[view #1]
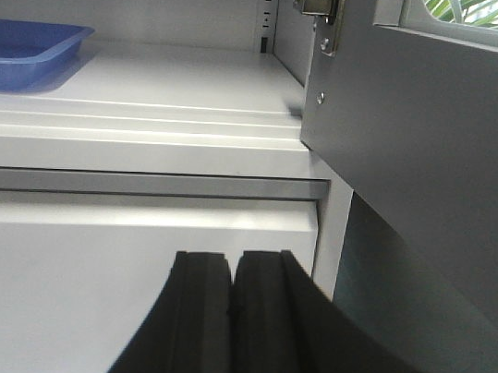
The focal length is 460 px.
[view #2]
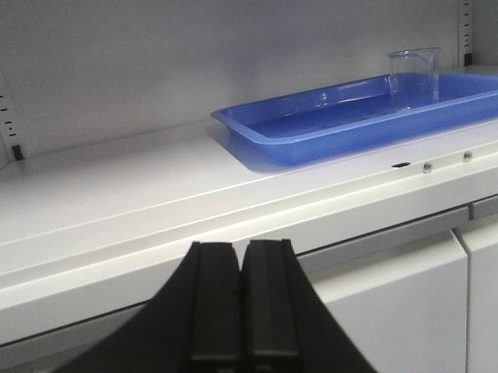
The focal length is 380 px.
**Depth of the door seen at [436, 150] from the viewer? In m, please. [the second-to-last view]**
0.208

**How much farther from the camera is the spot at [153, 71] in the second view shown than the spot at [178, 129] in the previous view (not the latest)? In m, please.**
0.280

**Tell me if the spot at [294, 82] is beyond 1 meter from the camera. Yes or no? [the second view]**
No

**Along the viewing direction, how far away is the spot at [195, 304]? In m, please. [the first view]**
0.091

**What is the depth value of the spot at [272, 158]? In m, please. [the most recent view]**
0.367

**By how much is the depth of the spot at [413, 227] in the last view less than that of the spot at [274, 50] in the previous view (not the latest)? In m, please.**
0.417

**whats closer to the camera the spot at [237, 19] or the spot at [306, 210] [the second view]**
spot at [306, 210]

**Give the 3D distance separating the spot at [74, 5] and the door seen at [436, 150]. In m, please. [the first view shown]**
0.653

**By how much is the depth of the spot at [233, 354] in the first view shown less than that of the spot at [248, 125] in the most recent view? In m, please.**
0.485

